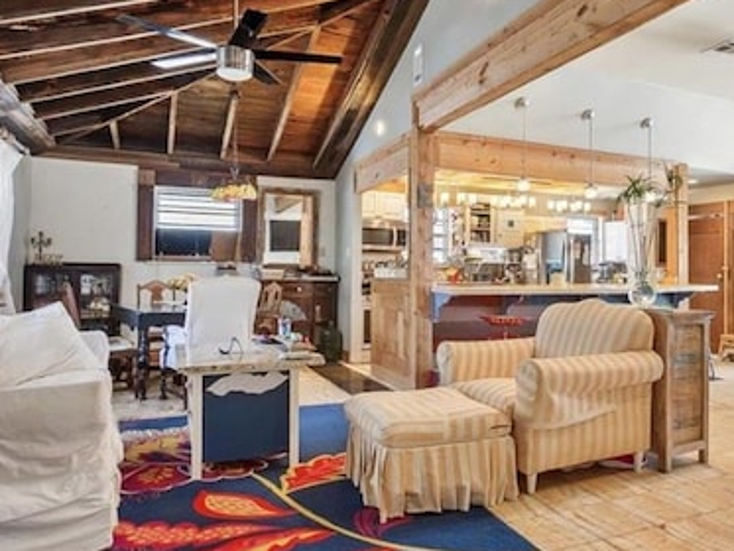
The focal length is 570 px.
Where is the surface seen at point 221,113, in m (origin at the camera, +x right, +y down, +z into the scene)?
(-1.85, -2.13, 7.88)

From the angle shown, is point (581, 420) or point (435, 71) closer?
point (581, 420)

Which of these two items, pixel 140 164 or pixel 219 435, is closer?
pixel 219 435

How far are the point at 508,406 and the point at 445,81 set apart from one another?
9.96 ft

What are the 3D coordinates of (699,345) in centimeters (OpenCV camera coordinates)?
(214, 45, 343)

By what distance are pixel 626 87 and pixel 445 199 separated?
3186mm

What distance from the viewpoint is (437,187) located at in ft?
27.4

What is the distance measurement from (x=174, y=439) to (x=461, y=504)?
232 centimetres

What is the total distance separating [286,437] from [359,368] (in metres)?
3.89

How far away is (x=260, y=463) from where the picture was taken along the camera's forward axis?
12.3 ft

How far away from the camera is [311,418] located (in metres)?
4.81

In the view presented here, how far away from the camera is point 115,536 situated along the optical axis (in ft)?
9.08

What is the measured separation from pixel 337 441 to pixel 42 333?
1932 millimetres

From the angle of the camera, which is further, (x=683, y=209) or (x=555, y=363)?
(x=683, y=209)

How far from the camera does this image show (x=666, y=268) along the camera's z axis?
7372 millimetres

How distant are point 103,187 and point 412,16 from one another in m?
4.72

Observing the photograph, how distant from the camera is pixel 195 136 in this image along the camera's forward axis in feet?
27.6

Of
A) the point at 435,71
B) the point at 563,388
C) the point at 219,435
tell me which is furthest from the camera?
the point at 435,71

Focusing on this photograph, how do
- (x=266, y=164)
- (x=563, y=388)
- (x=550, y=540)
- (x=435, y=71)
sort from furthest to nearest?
1. (x=266, y=164)
2. (x=435, y=71)
3. (x=563, y=388)
4. (x=550, y=540)

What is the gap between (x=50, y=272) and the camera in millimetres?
7511

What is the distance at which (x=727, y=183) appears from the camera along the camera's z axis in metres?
8.08

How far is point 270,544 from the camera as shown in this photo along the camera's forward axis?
261 cm

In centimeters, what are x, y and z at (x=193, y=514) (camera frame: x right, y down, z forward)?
(-84, 119, 297)
